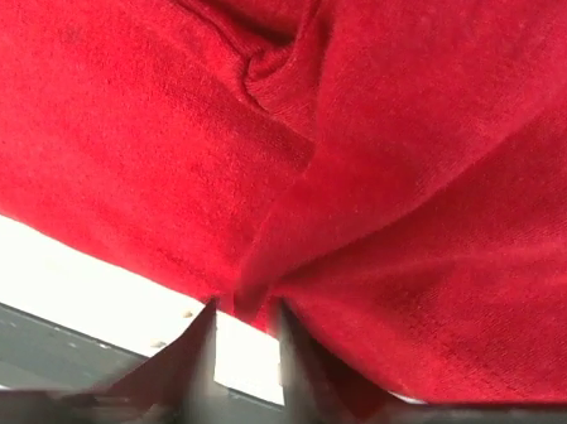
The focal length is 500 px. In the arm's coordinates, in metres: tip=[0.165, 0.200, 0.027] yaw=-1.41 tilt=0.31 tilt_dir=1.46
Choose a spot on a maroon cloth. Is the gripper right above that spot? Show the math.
Maroon cloth: at (380, 130)
Spot straight below the gripper: (247, 301)
Gap right in the image ≈ 0.028 m
Gap up in the image ≈ 0.068 m
Image right, in the arm's axes = (cos(yaw), sin(yaw)) = (cos(-1.41), sin(-1.41)) = (0.160, -0.987)
Image up, in the arm's axes = (-sin(yaw), cos(yaw)) = (0.987, 0.160)
Move = gap right × image right + gap up × image up = 0.028 × (0.160, -0.987) + 0.068 × (0.987, 0.160) = (0.072, -0.017) m
New position = tip + move = (0.165, 0.200) + (0.072, -0.017) = (0.237, 0.183) m
Distance to move = √(0.072² + (-0.017)²) = 0.074 m
Lined up (within 0.02 m)? 0.074 ≥ 0.02, so no
